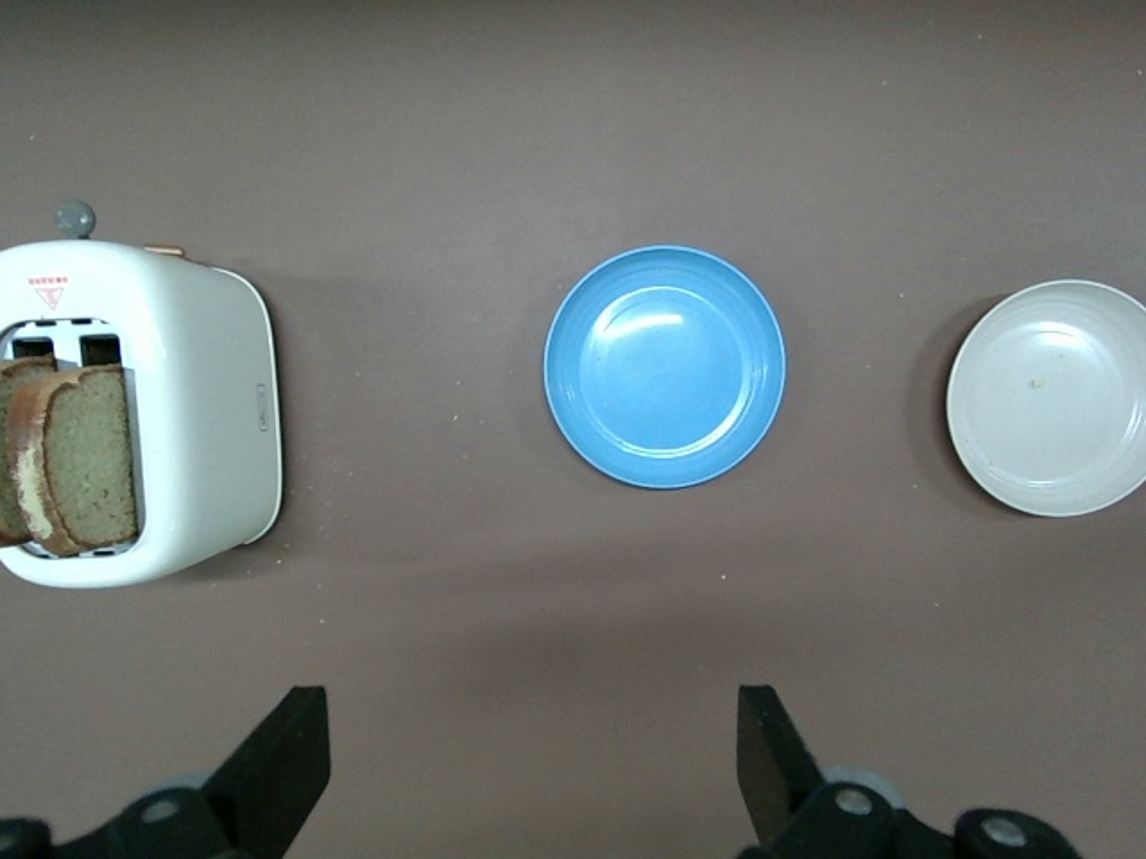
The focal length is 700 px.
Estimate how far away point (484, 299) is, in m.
0.588
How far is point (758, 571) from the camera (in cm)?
60.7
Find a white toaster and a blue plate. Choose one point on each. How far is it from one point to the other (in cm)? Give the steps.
White toaster: pixel (185, 326), depth ≈ 45.1 cm
Blue plate: pixel (667, 344), depth ≈ 58.2 cm
Difference across the image ≈ 33.1 cm
Depth difference = 58.2 − 45.1 = 13.1 cm
Distance = √(difference across the image² + depth difference²) = √(33.1² + 13.1²) = 35.6 cm
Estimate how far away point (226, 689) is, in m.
0.611
